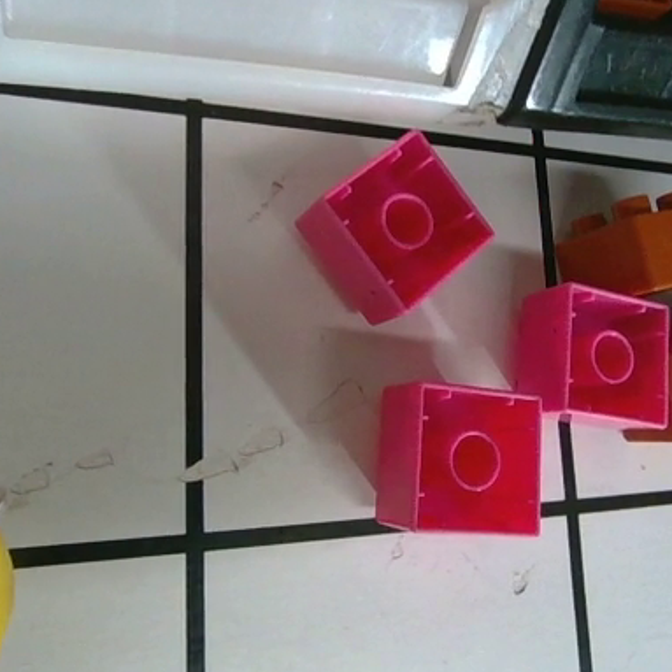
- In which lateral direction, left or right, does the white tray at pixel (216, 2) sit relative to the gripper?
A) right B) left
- B) left
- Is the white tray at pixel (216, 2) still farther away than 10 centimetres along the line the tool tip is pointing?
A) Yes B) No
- B) No
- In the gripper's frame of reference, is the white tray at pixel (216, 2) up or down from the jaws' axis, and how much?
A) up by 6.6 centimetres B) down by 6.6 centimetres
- A) up by 6.6 centimetres
